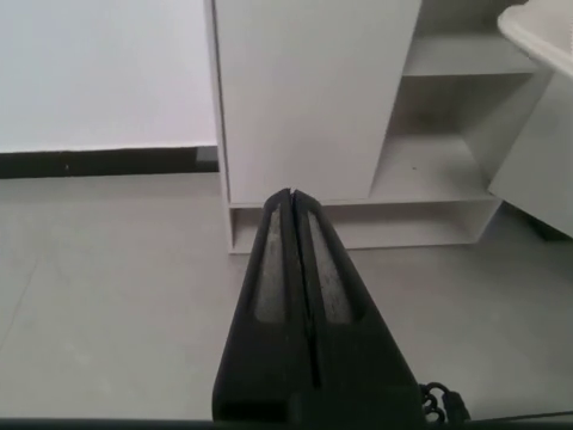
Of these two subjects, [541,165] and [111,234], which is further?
[111,234]

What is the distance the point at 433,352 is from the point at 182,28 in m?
0.72

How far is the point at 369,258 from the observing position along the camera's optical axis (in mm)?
787

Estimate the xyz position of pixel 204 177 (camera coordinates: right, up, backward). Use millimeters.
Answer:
(-195, 89, -912)

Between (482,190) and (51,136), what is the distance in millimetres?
874

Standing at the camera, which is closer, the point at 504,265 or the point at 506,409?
the point at 506,409

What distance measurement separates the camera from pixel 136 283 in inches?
27.89

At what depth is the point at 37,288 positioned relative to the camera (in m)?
0.69

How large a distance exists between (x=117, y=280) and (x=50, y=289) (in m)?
0.12

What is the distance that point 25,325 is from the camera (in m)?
0.64

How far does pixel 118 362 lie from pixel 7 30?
61.9cm

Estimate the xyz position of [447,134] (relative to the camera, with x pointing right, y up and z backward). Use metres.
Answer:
(0.324, 0.164, -0.817)

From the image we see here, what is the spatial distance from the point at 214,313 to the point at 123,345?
0.518 feet

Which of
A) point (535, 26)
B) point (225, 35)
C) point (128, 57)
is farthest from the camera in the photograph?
point (128, 57)

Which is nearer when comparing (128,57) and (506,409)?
(506,409)

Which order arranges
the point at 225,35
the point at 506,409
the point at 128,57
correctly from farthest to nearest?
the point at 128,57, the point at 506,409, the point at 225,35

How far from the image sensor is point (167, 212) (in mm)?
835

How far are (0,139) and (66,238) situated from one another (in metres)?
0.28

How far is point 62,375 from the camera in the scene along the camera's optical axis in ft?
1.91

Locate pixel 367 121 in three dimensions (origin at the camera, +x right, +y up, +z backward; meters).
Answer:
(0.115, 0.136, -0.577)

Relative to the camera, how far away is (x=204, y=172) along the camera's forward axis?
918mm

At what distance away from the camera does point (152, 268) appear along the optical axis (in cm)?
73.4

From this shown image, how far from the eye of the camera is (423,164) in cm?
75.5
